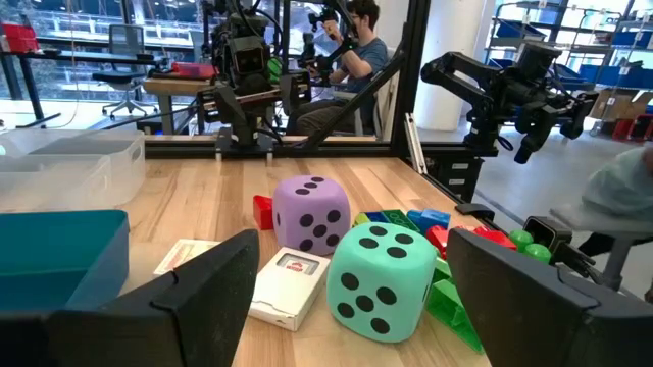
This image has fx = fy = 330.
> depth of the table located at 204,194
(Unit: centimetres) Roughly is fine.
The table located at 204,194 sits about 54 centimetres away.
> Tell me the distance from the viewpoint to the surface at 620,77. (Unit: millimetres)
Looks like 4359 millimetres.
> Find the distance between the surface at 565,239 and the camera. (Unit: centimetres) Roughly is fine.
Roughly 40 centimetres.
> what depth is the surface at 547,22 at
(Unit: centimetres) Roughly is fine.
Roughly 416 centimetres.
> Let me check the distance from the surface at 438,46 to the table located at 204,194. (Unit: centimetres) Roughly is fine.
Roughly 384 centimetres in a straight line.
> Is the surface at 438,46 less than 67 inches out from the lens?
nope
